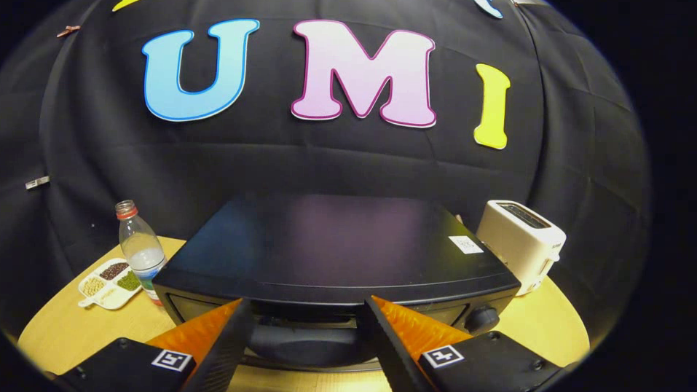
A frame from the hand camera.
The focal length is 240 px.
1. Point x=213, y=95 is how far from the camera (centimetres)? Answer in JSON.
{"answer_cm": 46.6}
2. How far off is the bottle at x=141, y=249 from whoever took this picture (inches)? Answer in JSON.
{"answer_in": 8.6}
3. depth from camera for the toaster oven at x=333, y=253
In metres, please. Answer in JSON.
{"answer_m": 0.203}
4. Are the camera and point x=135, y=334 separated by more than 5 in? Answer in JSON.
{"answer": true}
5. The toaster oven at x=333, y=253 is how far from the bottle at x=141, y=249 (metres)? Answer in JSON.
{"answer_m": 0.257}
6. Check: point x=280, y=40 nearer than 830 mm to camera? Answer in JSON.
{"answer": true}
